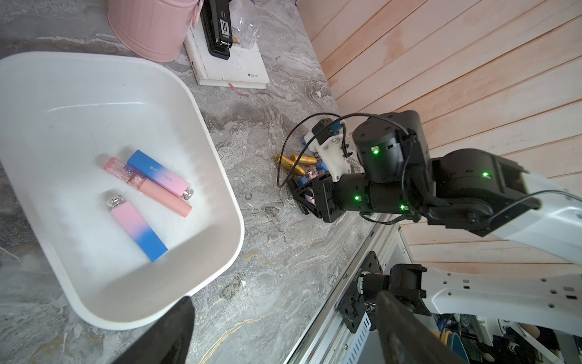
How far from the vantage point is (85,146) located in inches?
9.03

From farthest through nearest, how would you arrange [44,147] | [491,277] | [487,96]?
[487,96] > [491,277] > [44,147]

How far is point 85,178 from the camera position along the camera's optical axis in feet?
0.733

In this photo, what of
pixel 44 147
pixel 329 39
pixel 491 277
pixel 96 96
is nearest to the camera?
pixel 44 147

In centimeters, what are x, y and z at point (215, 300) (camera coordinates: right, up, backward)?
(-9.8, -14.9, -28.5)

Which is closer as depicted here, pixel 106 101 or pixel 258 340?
pixel 106 101

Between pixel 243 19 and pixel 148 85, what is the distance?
0.634 feet

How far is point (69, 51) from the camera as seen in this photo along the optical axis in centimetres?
24.0

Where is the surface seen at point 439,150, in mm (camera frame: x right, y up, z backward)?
(434, 94, -574)

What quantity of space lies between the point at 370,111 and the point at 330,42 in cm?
23.7

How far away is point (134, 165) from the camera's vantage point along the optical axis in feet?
0.783

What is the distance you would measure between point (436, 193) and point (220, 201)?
0.271 m

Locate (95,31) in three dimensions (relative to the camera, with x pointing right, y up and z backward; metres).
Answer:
(-0.243, 0.186, -0.261)

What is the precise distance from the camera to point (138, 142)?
0.861 feet

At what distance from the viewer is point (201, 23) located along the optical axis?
347 mm

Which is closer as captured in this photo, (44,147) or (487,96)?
(44,147)

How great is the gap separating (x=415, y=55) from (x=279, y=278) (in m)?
0.606

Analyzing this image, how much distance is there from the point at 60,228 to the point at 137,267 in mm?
80

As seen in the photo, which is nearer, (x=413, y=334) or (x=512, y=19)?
(x=413, y=334)

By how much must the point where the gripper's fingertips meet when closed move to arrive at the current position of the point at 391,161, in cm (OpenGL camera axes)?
(11.6, 7.6, -12.8)

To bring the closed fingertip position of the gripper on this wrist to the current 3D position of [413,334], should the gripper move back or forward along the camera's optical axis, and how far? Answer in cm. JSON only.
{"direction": "back", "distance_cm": 2.6}

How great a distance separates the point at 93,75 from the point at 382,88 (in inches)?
25.33

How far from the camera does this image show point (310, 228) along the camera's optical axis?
17.11 inches

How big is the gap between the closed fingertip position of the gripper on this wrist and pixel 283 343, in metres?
0.312

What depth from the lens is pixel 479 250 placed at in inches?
23.89

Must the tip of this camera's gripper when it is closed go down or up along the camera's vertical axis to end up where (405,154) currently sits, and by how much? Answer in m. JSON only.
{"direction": "up", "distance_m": 0.082}

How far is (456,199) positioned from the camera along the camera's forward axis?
0.713 feet
